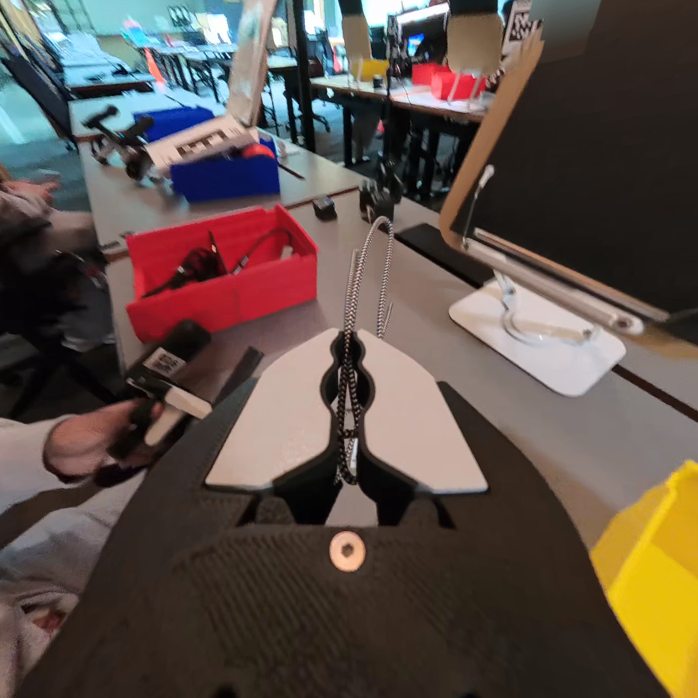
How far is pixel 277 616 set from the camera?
0.043m

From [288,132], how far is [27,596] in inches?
218.69

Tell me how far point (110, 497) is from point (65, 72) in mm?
5333

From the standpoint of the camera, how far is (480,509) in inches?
2.40

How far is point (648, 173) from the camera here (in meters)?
0.266

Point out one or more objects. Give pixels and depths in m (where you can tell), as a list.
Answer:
- red bin [226,291]: 0.435 m
- dark screen [585,189]: 0.300 m
- black-and-white braided cable [362,264]
- yellow bin [657,566]: 0.269 m
- blue bin [226,175]: 0.803 m

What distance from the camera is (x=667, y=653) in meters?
0.233

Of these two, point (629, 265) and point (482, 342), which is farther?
point (482, 342)

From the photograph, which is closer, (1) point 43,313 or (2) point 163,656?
(2) point 163,656

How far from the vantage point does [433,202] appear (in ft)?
8.147

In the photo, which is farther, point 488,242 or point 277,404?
point 488,242

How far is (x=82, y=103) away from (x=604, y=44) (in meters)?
2.930

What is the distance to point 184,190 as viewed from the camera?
806 mm

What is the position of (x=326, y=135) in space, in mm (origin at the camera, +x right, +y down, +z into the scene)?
(-323, -3093, 4234)

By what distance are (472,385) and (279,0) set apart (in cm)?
119.5

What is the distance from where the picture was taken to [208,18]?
4738 millimetres

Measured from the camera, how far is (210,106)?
1752 millimetres

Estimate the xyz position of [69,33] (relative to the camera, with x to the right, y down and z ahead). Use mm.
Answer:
(-4033, -4552, 4227)
